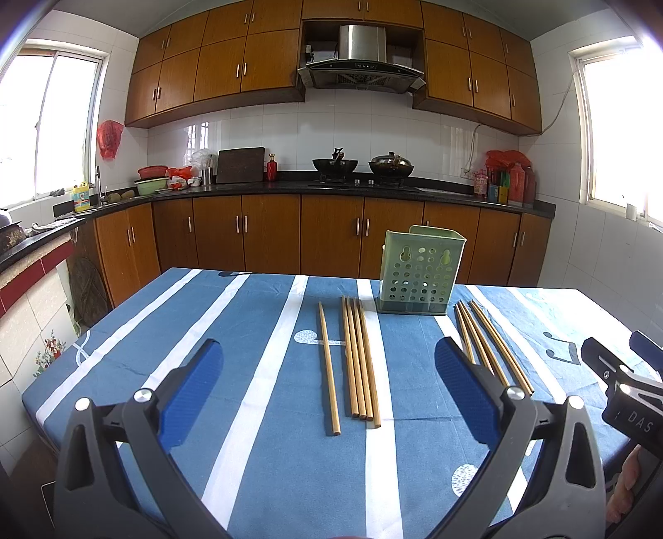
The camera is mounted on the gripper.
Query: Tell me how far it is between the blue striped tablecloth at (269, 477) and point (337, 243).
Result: 1463 millimeters
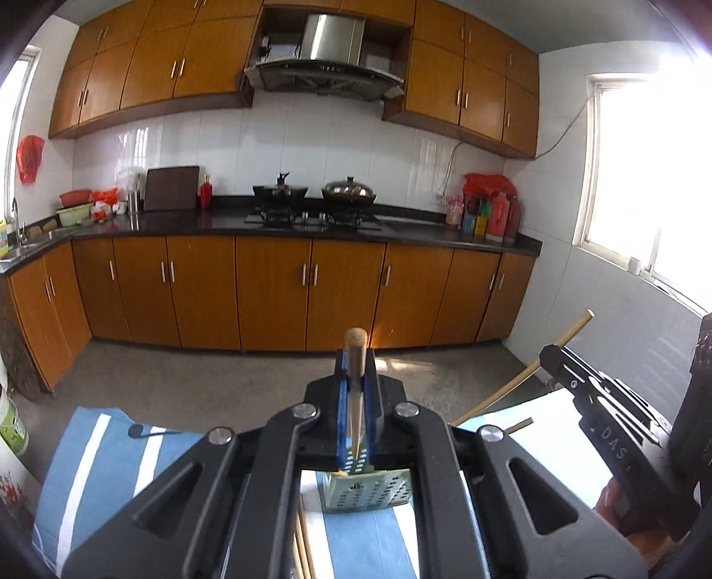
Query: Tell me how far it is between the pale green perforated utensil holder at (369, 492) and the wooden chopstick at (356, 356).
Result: 276 millimeters
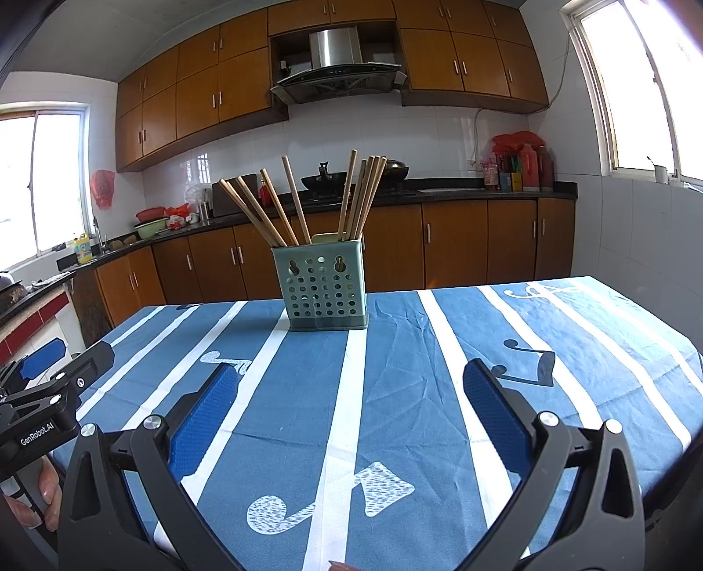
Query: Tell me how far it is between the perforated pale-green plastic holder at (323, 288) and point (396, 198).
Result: 1184 millimeters
